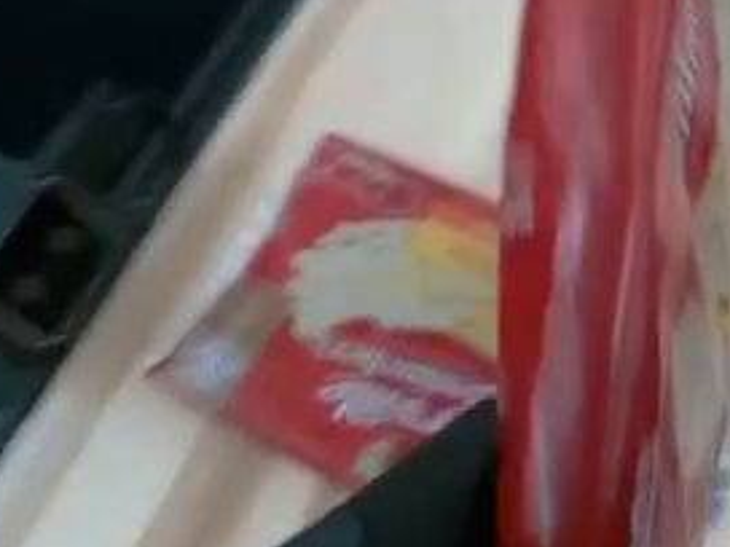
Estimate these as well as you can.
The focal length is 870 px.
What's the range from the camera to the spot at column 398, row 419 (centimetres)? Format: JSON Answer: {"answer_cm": 26.2}
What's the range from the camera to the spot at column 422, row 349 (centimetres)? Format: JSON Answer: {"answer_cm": 26.9}
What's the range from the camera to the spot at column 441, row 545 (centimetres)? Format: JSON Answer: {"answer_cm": 7.1}
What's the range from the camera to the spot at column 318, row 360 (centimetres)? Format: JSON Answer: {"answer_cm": 27.8}
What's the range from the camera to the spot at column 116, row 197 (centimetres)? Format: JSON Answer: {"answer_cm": 33.1}
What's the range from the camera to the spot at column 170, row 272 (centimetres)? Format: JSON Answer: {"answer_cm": 32.6}
